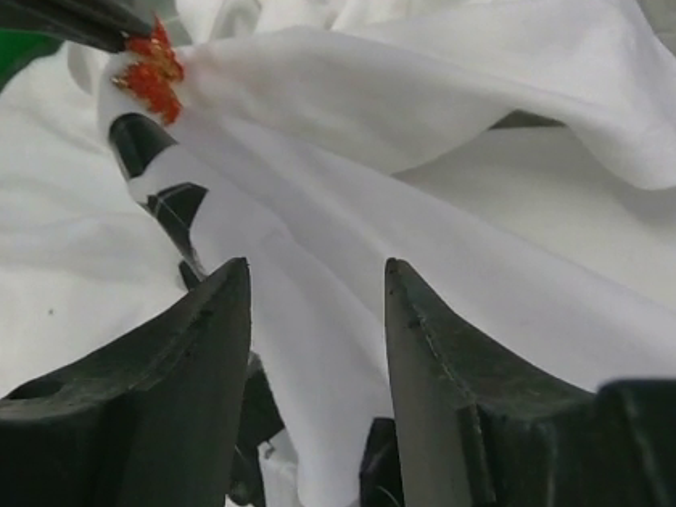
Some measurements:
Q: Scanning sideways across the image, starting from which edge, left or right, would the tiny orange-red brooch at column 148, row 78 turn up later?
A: right
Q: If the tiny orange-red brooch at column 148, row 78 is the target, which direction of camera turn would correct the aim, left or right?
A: left
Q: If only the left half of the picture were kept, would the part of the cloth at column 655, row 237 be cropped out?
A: yes
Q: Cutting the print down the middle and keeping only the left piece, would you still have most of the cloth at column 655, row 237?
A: no
